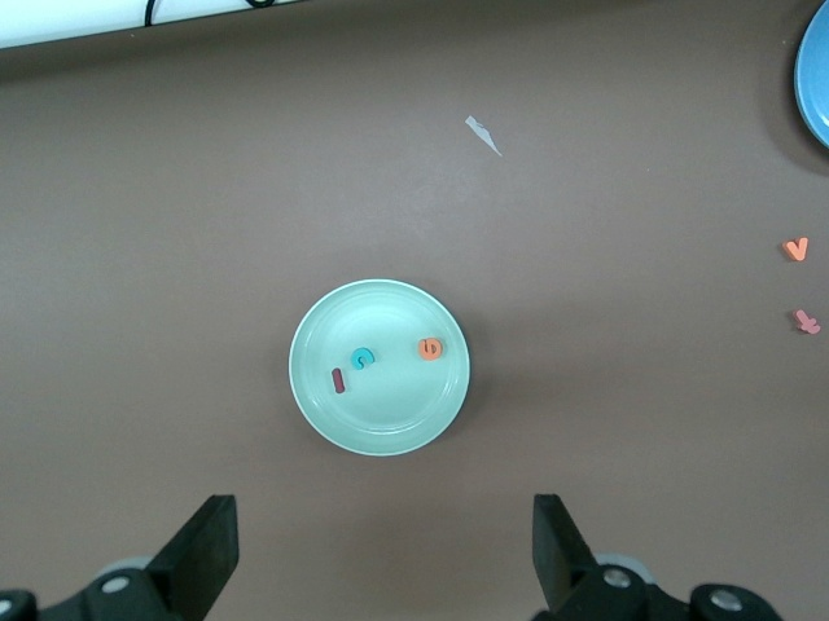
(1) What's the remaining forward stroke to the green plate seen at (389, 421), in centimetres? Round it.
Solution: Approx. 41 centimetres
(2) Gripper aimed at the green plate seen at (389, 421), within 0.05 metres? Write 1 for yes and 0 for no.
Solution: 0
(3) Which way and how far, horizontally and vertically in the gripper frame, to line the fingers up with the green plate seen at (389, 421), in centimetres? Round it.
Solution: 2 centimetres left, then 9 centimetres down
